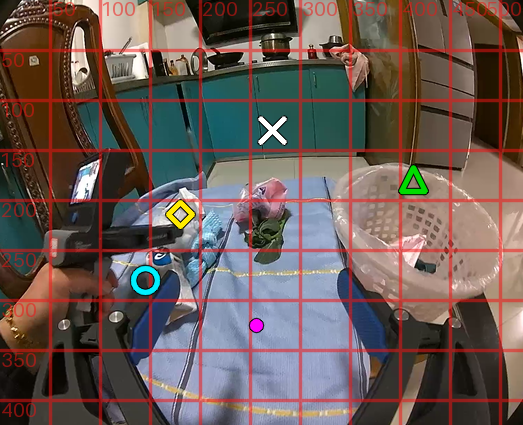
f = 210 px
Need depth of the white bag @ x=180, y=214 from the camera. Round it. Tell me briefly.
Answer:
The camera depth at the white bag @ x=180, y=214 is 28 centimetres.
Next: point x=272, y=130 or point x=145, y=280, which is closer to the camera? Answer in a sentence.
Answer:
Between point x=272, y=130 and point x=145, y=280, the lens is nearest to point x=145, y=280.
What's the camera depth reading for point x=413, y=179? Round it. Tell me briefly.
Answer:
Along the camera's viewing axis, point x=413, y=179 is 32 centimetres out.
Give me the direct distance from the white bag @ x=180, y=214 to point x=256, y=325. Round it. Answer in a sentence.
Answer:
The estimated distance from point x=256, y=325 to the white bag @ x=180, y=214 is 18 centimetres.
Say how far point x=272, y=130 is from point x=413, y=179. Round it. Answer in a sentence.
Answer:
The vector from point x=272, y=130 to point x=413, y=179 has a length of 141 centimetres.
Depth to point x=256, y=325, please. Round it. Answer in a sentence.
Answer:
Seen from the camera, point x=256, y=325 lies at a depth of 19 centimetres.
